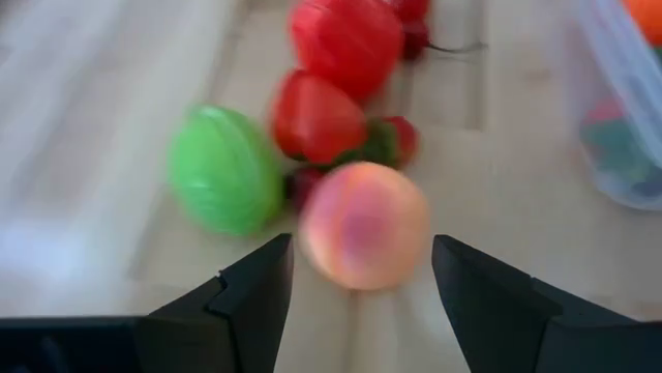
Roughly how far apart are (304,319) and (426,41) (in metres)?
0.17

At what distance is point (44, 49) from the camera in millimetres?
259

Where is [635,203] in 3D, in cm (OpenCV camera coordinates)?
(14.6, 0.6, 16.0)

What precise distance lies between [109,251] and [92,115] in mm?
103

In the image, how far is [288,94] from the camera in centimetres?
16.5

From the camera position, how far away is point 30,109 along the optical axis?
23.3 centimetres

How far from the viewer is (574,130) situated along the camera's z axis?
182mm

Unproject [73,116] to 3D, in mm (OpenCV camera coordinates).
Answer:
(-178, -50, 226)

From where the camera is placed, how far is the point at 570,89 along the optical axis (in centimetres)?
19.3

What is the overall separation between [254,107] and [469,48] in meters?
0.14

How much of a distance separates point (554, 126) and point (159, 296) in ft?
0.75

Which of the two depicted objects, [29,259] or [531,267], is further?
[29,259]

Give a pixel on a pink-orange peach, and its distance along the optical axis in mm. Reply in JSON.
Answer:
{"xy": [364, 237], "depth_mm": 128}

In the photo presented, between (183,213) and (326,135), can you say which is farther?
(183,213)

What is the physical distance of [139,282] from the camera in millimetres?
172

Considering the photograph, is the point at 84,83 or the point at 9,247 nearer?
the point at 9,247

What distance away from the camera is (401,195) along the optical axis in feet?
0.45

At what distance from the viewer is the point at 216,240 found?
17.7 centimetres
